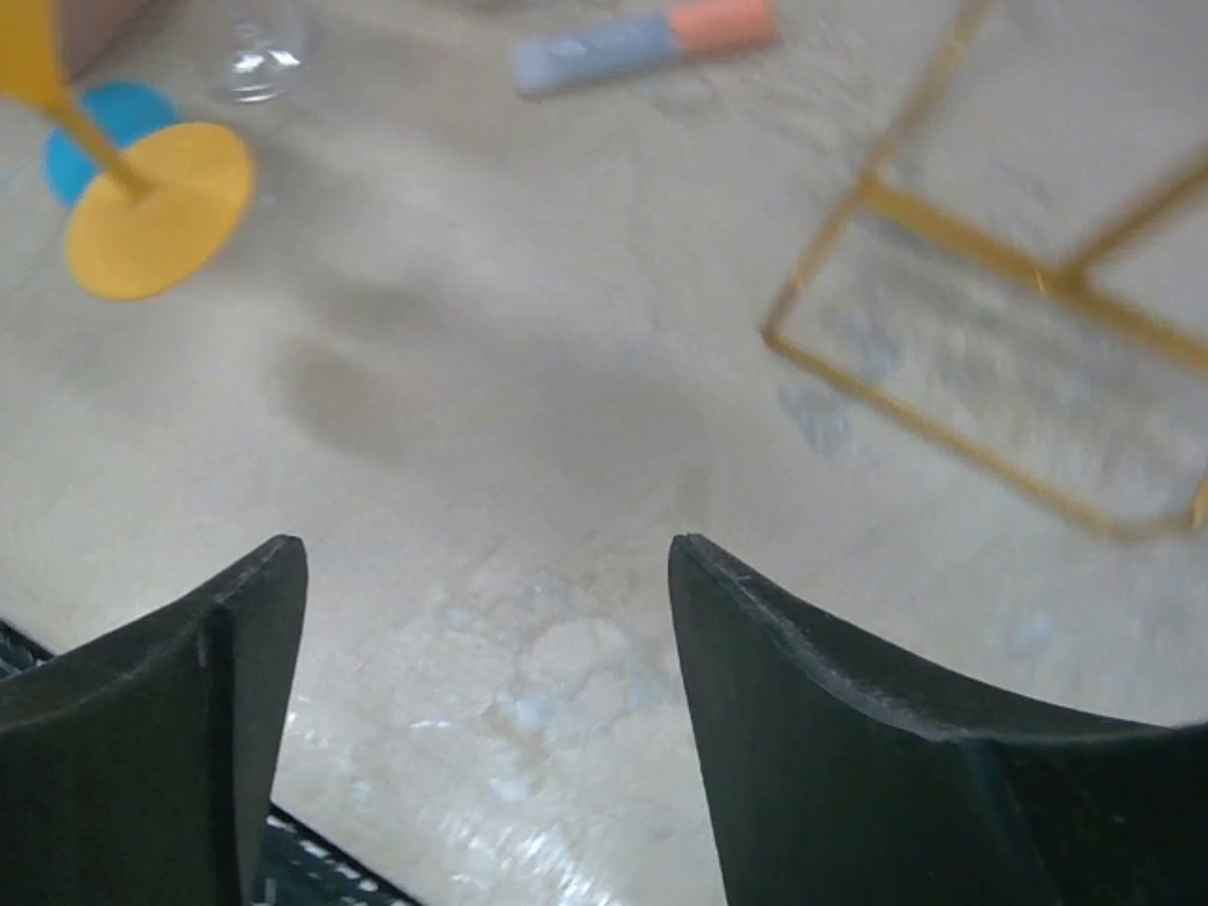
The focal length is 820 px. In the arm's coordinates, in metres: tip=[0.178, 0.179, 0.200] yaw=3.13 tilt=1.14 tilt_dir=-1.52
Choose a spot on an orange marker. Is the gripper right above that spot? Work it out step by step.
Orange marker: pixel (638, 42)
Spot straight below the gripper: (564, 615)
Error right in the picture ≈ 0.041 m
Error up in the picture ≈ 0.248 m
Picture right, in the arm's axes = (cos(yaw), sin(yaw)) = (cos(3.13), sin(3.13)) = (-1.000, 0.012)
Picture up, in the arm's axes = (-sin(yaw), cos(yaw)) = (-0.012, -1.000)
Move = error right * picture right + error up * picture up = 0.041 * (-1.000, 0.012) + 0.248 * (-0.012, -1.000) = (-0.044, -0.248) m
New position = tip + move = (0.178, 0.179) + (-0.044, -0.248) = (0.134, -0.069) m
Length of the move = sqrt((-0.044)^2 + (-0.248)^2) = 0.252 m
Lined up (within 0.02 m)? 0.252 >= 0.02, so no
